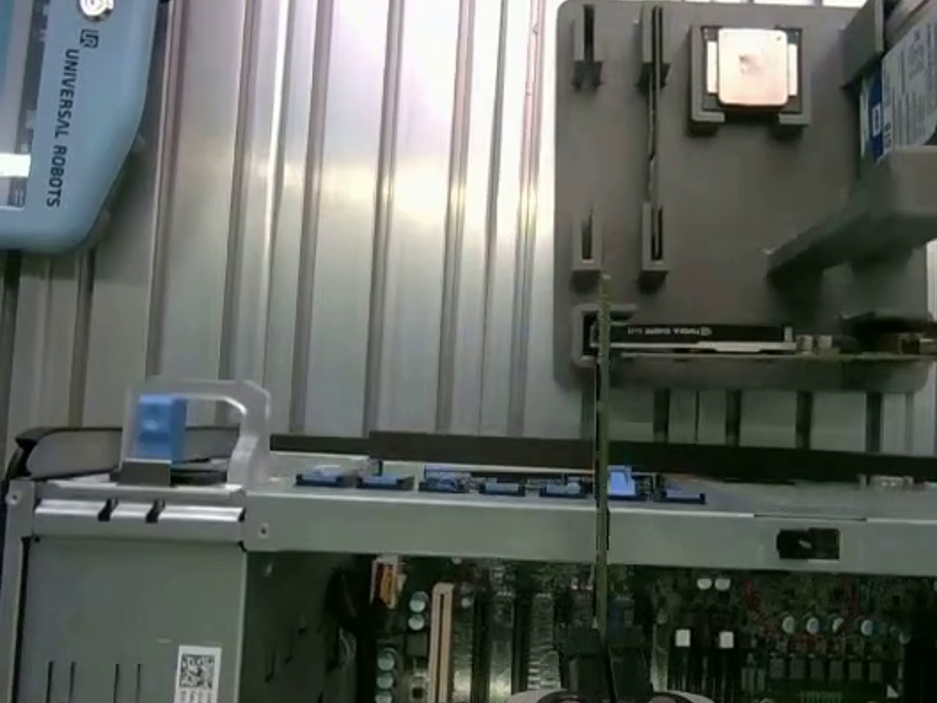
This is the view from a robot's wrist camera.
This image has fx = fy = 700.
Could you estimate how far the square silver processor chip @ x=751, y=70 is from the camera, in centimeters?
Around 37.4 cm.

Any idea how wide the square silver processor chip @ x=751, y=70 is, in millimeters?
My estimate is 44 mm.

